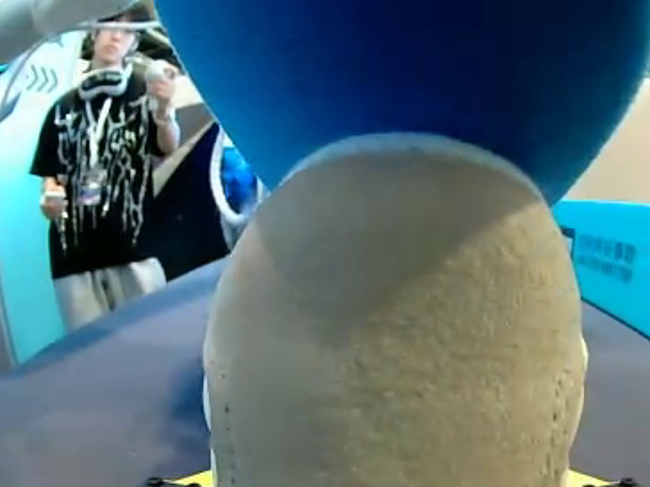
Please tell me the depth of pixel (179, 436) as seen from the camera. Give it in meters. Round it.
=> Approx. 0.17 meters.
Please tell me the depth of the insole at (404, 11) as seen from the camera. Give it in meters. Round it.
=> Approx. 0.05 meters.
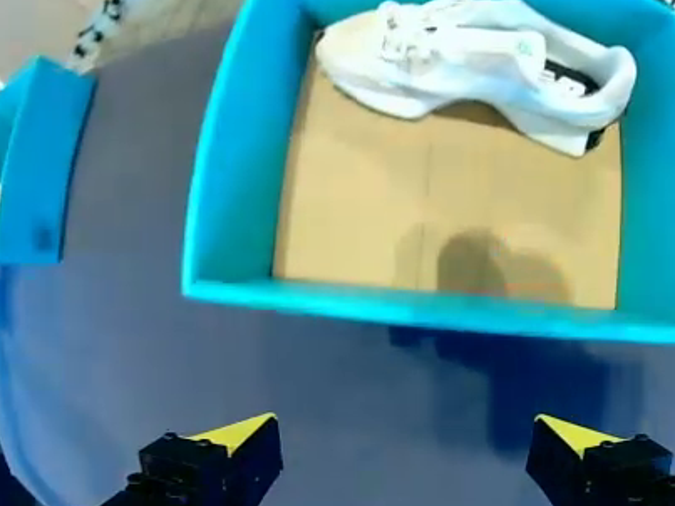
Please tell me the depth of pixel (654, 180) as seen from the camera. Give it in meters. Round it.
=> Approx. 0.22 meters.
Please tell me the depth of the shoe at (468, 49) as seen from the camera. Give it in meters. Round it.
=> Approx. 0.22 meters.
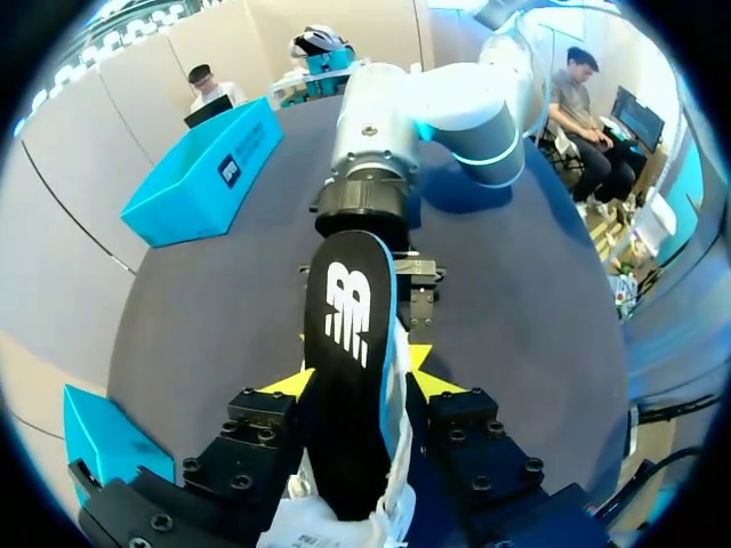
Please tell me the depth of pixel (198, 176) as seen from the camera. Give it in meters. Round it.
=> Approx. 0.30 meters.
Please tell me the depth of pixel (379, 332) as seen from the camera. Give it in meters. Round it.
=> Approx. 0.11 meters.
